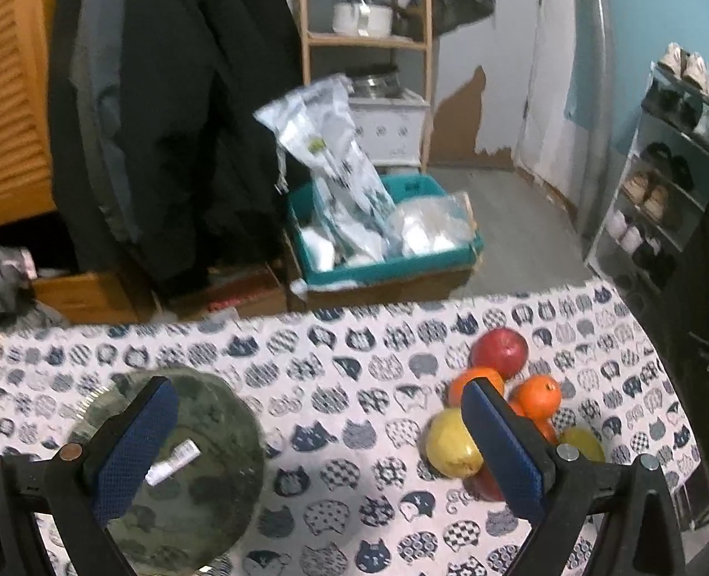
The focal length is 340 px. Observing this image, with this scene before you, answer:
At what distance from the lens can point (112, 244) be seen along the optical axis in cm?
54.6

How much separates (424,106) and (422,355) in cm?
57.6

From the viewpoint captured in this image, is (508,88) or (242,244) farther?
(508,88)

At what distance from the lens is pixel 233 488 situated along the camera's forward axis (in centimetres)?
29.5

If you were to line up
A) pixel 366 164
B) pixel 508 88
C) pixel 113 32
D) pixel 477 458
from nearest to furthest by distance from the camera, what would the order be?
pixel 477 458 → pixel 113 32 → pixel 366 164 → pixel 508 88

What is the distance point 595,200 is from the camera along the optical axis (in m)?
1.242

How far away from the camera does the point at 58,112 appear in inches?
14.36

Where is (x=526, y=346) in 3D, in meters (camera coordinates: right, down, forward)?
(0.215, 0.073, 0.384)

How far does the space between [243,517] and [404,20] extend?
1.047m

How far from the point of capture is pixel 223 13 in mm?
402

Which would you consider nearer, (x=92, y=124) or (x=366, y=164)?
(x=92, y=124)

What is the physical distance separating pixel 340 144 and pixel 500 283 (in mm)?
763

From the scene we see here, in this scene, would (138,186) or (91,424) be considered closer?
(91,424)

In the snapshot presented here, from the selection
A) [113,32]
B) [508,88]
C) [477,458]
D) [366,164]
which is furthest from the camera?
[508,88]

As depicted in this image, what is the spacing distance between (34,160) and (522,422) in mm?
849

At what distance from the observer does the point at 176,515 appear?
0.866 feet

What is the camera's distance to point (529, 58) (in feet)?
4.414

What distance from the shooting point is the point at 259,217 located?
25.68 inches

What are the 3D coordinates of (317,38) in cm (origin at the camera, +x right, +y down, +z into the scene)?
(-6.4, -53.6, 59.1)

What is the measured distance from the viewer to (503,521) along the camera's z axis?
0.912ft

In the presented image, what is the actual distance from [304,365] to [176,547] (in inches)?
10.26

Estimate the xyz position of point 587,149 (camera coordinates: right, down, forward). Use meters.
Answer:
(1.088, -0.613, 1.202)

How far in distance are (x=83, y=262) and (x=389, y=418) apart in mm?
650
